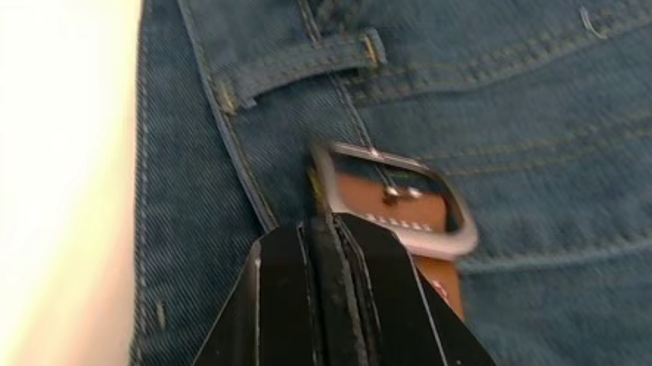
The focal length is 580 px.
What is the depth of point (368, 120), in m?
0.131
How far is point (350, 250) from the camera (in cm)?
7.6
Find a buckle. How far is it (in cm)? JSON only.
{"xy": [424, 241], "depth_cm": 10.4}
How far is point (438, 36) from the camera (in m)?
0.145
